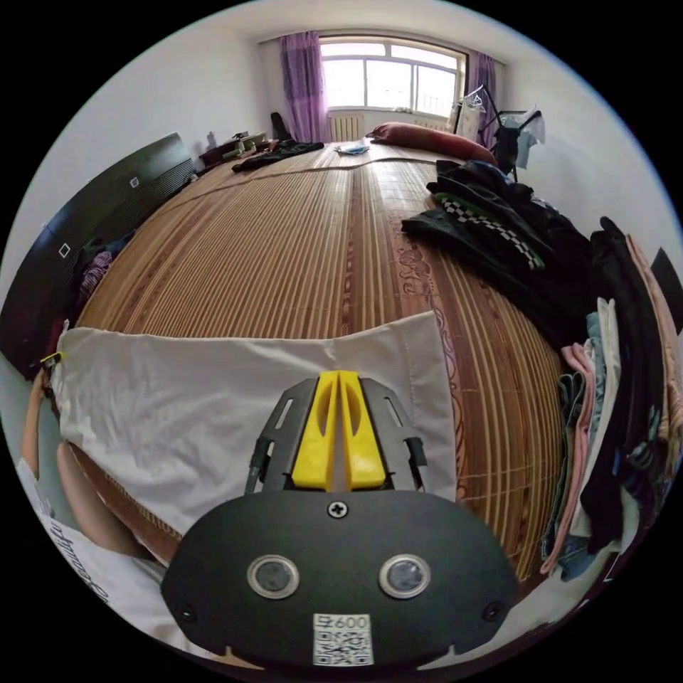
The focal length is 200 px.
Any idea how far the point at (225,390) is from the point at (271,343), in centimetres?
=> Close to 14.6 centimetres.
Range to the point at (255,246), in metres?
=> Its depth is about 0.664 metres.
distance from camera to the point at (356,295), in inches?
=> 18.8 inches, roughly.
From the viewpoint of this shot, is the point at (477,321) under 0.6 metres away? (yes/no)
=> Yes.
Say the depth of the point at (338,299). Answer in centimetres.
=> Somewhere near 50.6 centimetres.
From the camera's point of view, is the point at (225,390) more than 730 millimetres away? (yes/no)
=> No.
